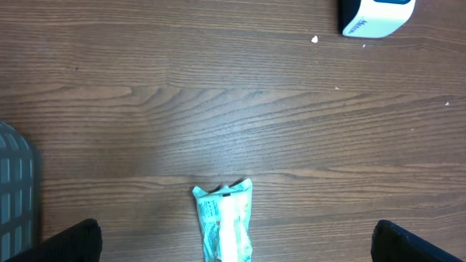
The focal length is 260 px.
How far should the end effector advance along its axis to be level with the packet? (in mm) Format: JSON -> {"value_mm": 191}
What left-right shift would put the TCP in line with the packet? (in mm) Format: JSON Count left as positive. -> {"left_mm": 11}
